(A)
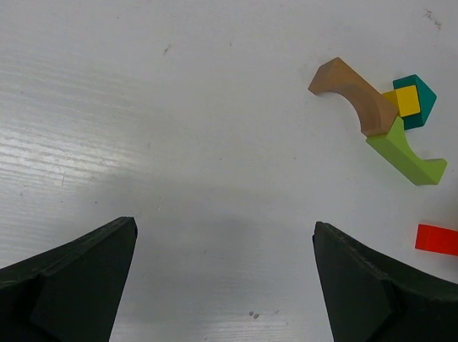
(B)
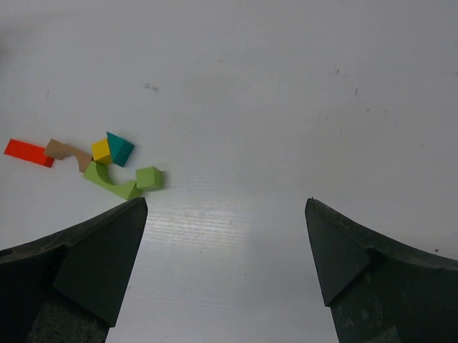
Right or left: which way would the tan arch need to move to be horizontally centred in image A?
Left
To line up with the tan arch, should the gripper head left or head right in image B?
Left
